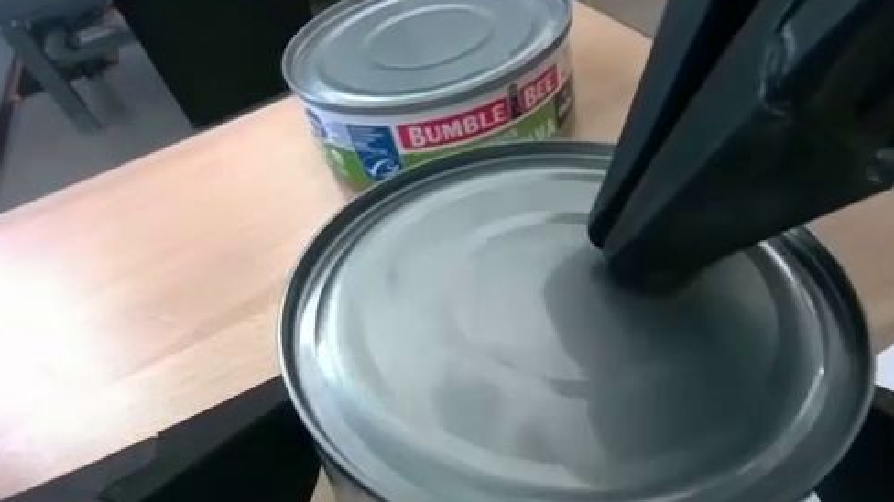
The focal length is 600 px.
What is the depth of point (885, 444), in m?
0.081
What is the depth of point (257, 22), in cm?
224.4
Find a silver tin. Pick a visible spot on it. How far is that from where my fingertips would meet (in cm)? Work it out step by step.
Where the fingertips would meet: pixel (562, 387), depth ~ 11.0 cm
Silver tin: pixel (577, 360), depth ~ 9.1 cm
Forward = object depth - fingertip depth = 9.1 - 11.0 = -1.9 cm
Right of the fingertips ~ 0.1 cm
Down from the fingertips ~ -0.7 cm
Total distance = sqrt(forward**2 + right**2 + down**2) = sqrt((-1.9)**2 + 0.1**2 + (-0.7)**2) = 2.0 cm
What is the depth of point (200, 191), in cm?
20.1
